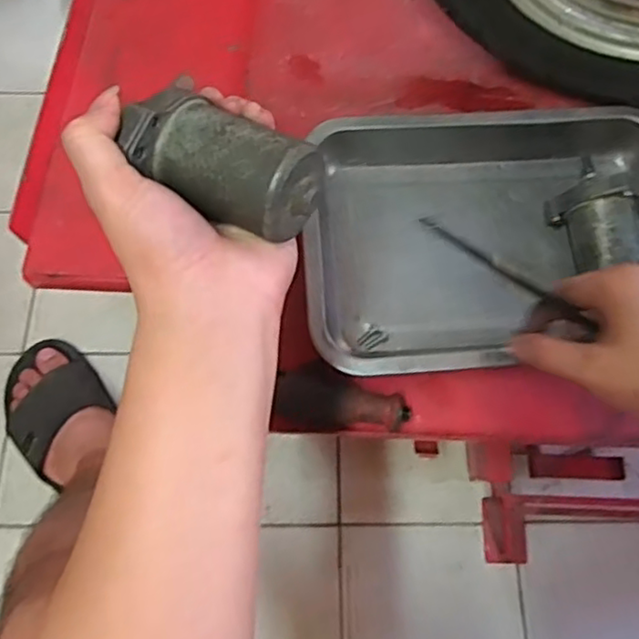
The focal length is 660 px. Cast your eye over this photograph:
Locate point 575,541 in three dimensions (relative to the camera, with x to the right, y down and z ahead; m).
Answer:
(0.291, 0.248, 0.790)

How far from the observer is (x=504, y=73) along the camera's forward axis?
59.0 cm

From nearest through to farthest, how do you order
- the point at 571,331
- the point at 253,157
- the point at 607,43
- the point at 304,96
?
the point at 253,157 < the point at 571,331 < the point at 607,43 < the point at 304,96

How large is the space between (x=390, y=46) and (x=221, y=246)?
39.9cm

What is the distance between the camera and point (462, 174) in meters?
0.555

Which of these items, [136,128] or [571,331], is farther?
[571,331]

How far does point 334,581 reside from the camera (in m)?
0.773

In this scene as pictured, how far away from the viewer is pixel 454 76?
594 millimetres

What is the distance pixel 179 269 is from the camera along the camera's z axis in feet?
0.914

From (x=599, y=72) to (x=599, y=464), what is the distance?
1.416ft

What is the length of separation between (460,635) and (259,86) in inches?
23.99

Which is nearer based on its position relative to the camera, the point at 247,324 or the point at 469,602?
the point at 247,324

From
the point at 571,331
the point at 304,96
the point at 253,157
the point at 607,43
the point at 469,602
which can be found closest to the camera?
the point at 253,157

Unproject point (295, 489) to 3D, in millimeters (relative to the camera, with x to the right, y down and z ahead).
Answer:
(-27, 192, 797)

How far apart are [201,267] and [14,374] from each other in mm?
629

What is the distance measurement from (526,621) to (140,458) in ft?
2.086

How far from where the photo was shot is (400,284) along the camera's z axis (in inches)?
20.80

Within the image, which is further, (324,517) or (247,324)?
(324,517)

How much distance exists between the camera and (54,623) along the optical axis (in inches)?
10.35

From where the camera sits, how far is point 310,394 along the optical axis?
0.480 metres

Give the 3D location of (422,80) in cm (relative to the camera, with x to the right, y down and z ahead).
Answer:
(9.6, -22.2, 58.5)

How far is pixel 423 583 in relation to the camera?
30.39 inches

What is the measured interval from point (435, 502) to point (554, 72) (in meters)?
0.496
